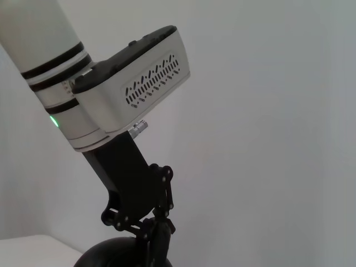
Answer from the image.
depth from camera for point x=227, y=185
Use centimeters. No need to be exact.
50

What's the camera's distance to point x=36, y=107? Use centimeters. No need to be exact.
90

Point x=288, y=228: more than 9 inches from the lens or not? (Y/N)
Y

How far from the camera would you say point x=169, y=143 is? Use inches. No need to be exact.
23

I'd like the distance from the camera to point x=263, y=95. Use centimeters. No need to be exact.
47

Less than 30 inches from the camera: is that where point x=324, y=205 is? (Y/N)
Y

